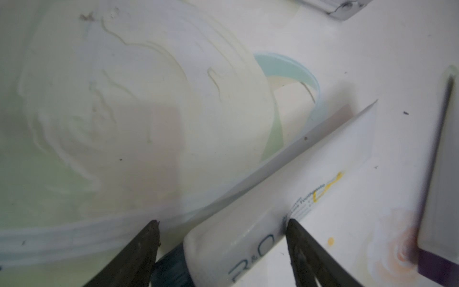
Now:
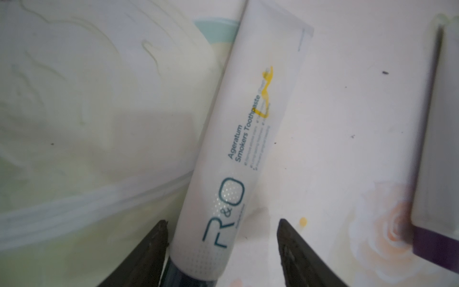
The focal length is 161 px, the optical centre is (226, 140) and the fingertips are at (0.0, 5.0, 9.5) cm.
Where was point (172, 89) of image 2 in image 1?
[230, 115]
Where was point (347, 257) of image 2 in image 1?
[364, 274]
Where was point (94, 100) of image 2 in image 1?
[161, 121]
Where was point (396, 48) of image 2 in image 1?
[415, 92]
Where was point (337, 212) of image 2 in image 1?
[359, 234]
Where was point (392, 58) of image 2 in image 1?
[412, 101]
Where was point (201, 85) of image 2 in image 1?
[256, 114]
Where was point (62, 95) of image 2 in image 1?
[133, 114]
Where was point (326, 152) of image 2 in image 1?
[354, 180]
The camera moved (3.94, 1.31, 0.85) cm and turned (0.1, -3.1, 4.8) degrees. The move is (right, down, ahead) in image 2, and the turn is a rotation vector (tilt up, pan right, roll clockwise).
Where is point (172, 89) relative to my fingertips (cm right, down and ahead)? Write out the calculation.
Match in image 1: (230, 115)
Lens distortion: small
Corrected for the turn = (230, 115) rotated by (-0.1, 3.1, -4.8) degrees = (237, 115)
Shift in x = 237 - 172 = 65 px
Pixels from centre = 237 - 226 = 11 px
Depth = (focal length · move right - pixels from centre · move ahead) / shift = (161 · 3.94 - 11 · 0.85) / 65 = (634.34 - 9.35) / 65 = 624.99 / 65 = 9.6 cm
Right of the camera ≈ -3.3 cm
Down from the camera ≈ -2.9 cm
Offset = (right, down, depth) - fingertips = (-3.3, -2.9, 9.6) - (0.0, 5.0, 9.5) = (-3.3, -7.9, 0.1) cm
If I closed now, would that point be between the fingertips? no
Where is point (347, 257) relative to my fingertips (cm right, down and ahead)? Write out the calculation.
Match in image 1: (364, 274)
Lens distortion: small
Corrected for the turn = (364, 274) rotated by (-0.1, 3.1, -4.8) degrees = (392, 268)
Shift in x = 392 - 347 = 45 px
Pixels from centre = 392 - 226 = 166 px
Depth = (focal length · move right - pixels from centre · move ahead) / shift = (161 · 3.94 - 166 · 0.85) / 45 = (634.34 - 141.1) / 45 = 493.24 / 45 = 11.0 cm
Right of the camera ≈ 8.3 cm
Down from the camera ≈ 7.6 cm
Offset = (right, down, depth) - fingertips = (8.3, 7.6, 11.0) - (0.0, 5.0, 9.5) = (8.3, 2.6, 1.5) cm
If I closed now, would that point be between the fingertips? no
